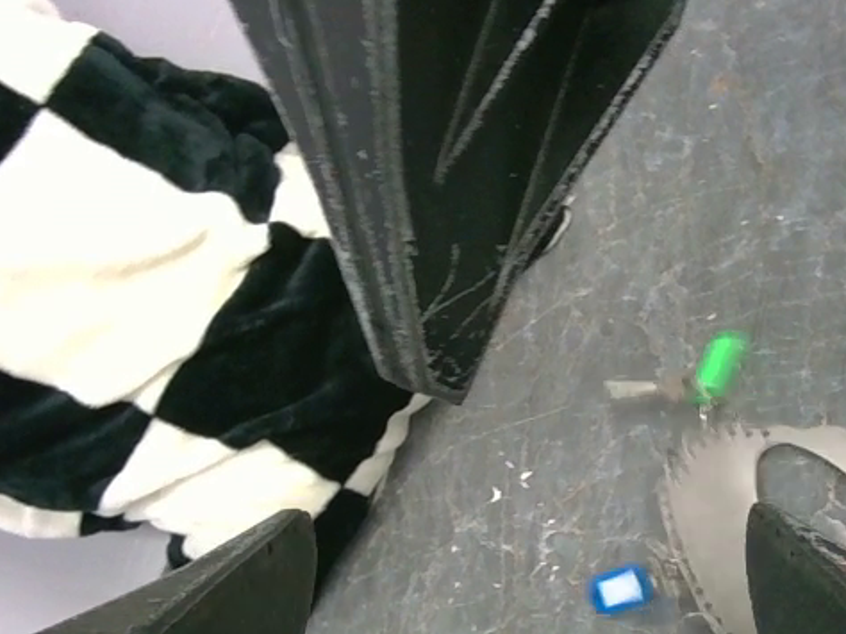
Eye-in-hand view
fingertips → the cloth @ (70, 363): 41 cm
TCP to the green key along tool axis: 26 cm
L/R offset from the jaws to the green key: right 12 cm
